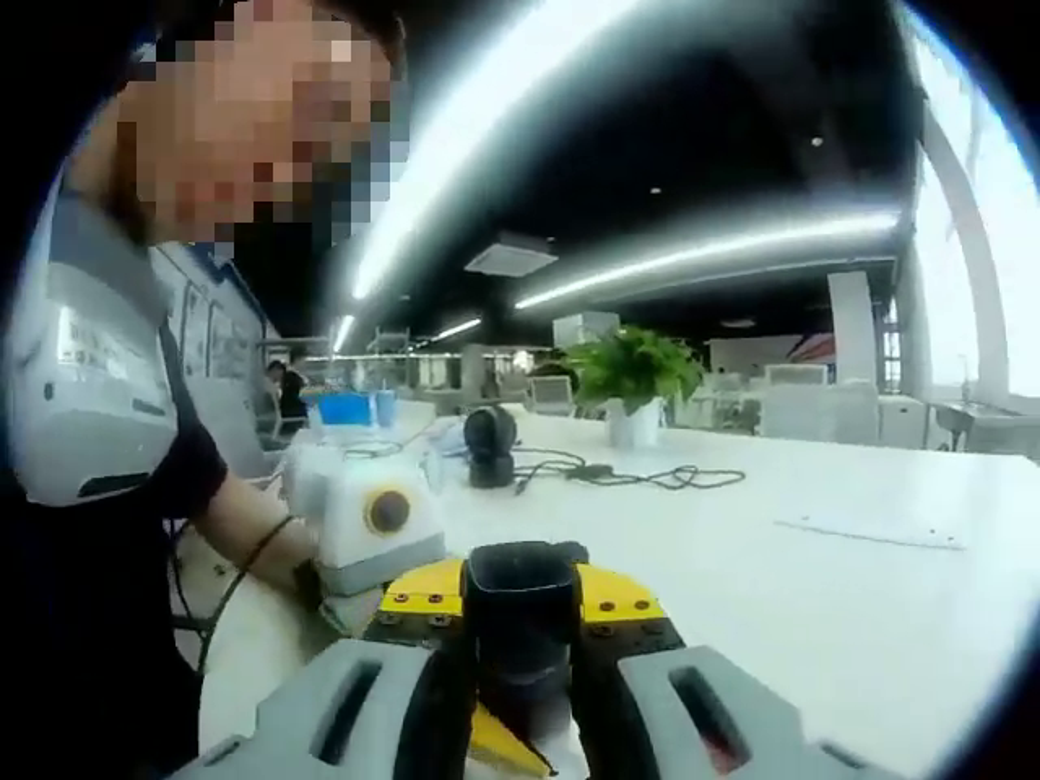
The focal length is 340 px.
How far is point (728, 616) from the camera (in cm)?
19.9
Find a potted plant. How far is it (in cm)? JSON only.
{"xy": [629, 369], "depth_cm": 80.6}
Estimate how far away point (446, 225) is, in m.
3.256
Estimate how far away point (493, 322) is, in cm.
567.4
